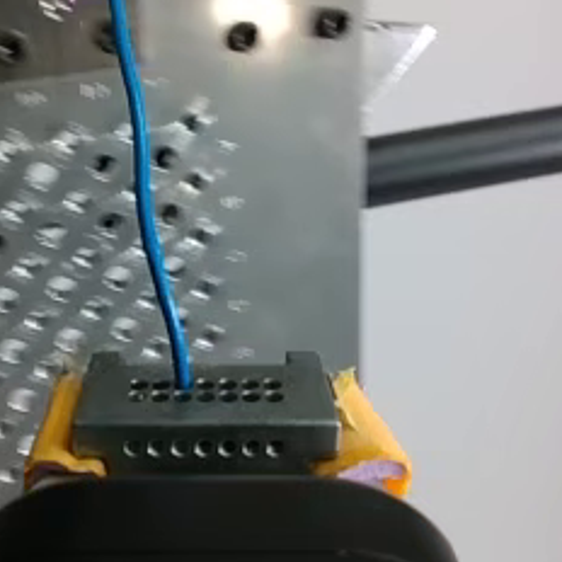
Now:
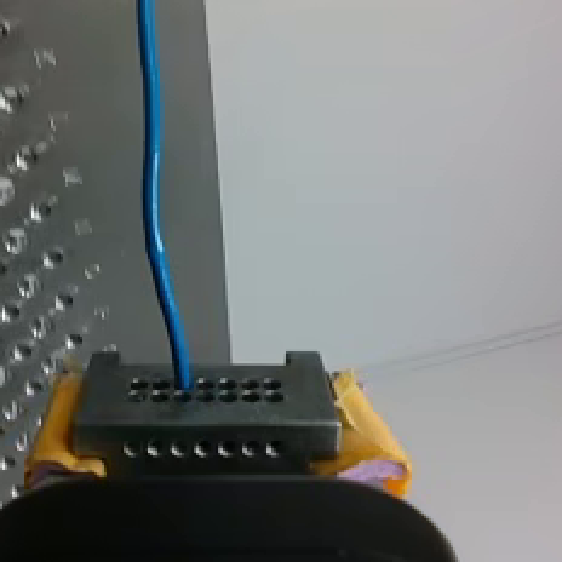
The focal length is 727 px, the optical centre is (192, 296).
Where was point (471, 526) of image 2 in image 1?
out of view
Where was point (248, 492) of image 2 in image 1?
on the gripper
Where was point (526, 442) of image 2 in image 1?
out of view
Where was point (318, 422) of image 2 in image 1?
on the gripper
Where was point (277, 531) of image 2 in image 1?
on the gripper
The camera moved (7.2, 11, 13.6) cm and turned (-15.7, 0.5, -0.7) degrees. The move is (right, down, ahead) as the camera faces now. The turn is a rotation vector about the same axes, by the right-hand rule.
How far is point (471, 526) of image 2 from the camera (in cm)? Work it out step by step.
Same point in image 1: out of view, so can't triangulate
Estimated depth ≈ 99.3 cm
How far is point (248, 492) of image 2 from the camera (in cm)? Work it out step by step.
Same point in image 1: it moves with the camera, so can't triangulate
Estimated depth ≈ 8.2 cm
